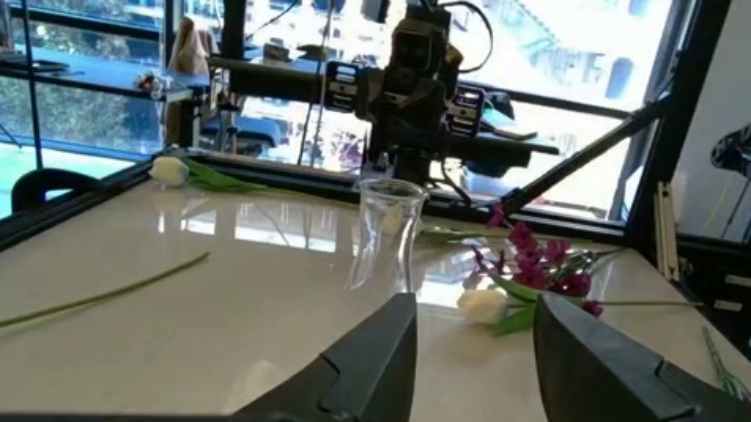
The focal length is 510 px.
> If the end effector should aim straight at the green leaf at (517,322), what in-plane move is needed in meters?
0.067 m right, 0.191 m down
> Which way is the white tulip at (482,306) from the fingertips, left or right, and how far in meters?
0.034 m right
> Estimate how much forward motion is left before the fingertips draw even with the green leaf at (517,322). In meters, please.
approximately 0.319 m
